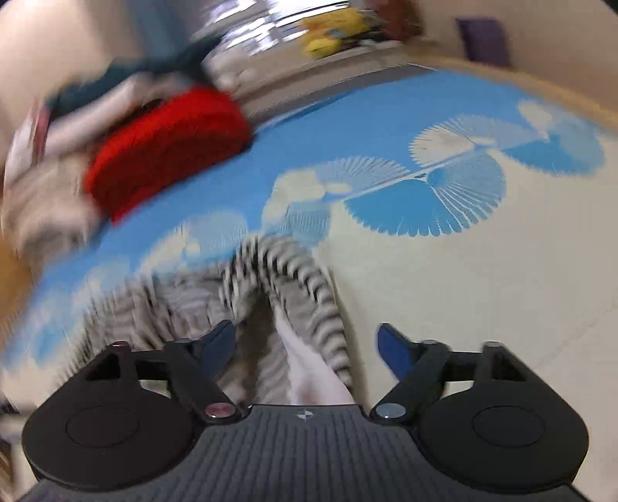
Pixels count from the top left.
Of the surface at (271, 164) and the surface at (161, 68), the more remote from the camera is the surface at (161, 68).
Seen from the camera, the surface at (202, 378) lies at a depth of 3 inches.
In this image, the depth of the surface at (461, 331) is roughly 8 inches.
